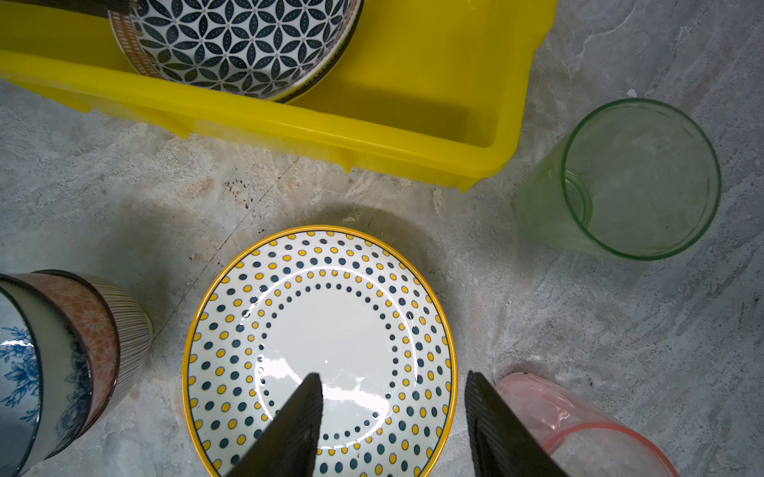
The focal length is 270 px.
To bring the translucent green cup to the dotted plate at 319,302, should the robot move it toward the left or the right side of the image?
left

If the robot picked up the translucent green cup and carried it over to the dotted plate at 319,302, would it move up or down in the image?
down

